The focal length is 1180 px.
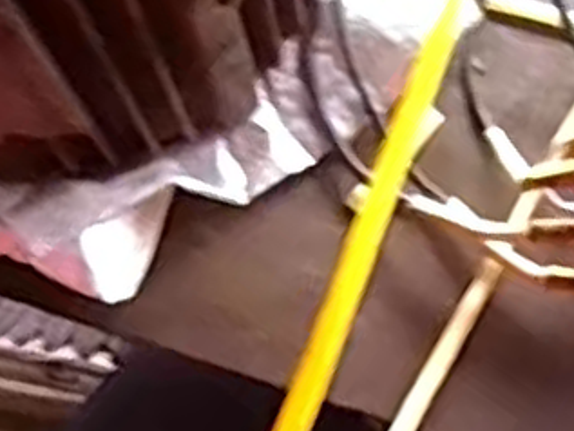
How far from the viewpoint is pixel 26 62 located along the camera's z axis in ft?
1.079

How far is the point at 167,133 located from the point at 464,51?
113 millimetres

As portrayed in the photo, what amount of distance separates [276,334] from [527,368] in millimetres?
90

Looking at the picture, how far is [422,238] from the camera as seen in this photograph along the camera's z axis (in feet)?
1.391

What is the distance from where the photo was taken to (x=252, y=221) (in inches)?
16.87

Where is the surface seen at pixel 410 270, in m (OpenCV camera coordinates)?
(0.044, 0.020, 0.420)

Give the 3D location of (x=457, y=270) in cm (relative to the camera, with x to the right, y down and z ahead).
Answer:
(6.2, 2.0, 42.4)

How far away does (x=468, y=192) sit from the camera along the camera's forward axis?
43.1cm

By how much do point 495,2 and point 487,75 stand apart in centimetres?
2.8

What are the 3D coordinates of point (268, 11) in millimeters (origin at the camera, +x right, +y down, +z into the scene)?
(-6, -66, 382)

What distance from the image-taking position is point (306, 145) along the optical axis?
0.433m

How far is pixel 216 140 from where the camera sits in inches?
17.05

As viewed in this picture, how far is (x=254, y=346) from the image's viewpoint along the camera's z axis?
420 millimetres

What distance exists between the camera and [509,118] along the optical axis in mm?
435

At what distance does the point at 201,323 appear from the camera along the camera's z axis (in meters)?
0.421
